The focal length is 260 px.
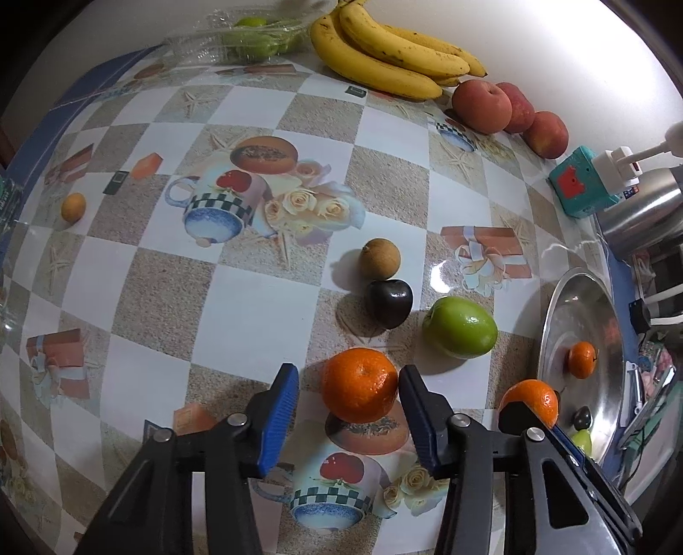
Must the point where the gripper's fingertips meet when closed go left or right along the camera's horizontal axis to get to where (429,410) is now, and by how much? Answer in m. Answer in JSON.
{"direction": "right", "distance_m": 0.030}

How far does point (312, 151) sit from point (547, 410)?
0.762 ft

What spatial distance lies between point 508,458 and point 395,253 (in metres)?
0.122

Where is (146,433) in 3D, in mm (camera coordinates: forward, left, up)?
(112, 124, -83)

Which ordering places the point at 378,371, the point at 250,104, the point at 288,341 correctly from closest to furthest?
the point at 378,371 < the point at 288,341 < the point at 250,104

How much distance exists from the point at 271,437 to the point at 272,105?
252 millimetres

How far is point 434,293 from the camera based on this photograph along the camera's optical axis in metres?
0.175

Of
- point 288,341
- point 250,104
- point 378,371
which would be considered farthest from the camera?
point 250,104

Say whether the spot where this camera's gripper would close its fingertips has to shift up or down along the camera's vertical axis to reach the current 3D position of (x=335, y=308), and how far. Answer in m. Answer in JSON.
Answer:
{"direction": "up", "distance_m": 0.030}

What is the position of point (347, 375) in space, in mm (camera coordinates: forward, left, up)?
(121, -1, -36)

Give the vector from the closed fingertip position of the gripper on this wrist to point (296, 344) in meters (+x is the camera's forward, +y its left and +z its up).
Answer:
(0.018, 0.028, 0.009)

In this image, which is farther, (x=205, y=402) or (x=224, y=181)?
(x=224, y=181)

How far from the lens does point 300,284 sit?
157 mm

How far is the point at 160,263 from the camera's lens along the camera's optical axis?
0.459 ft

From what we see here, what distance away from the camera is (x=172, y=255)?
0.143 m

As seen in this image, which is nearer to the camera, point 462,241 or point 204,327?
point 204,327

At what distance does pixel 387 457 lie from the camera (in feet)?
0.468

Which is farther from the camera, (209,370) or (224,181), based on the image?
(224,181)

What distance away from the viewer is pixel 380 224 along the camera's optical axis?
17.8 centimetres

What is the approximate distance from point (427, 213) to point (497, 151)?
0.171 metres

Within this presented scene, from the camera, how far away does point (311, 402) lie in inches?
5.62

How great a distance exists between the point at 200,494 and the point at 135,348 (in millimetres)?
101

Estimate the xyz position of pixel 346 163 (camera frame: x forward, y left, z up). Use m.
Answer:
(0.183, -0.001, 0.106)

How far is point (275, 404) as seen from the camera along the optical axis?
0.084 m

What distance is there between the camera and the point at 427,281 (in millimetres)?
176

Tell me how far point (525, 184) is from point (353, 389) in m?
0.303

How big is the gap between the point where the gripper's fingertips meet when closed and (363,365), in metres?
0.012
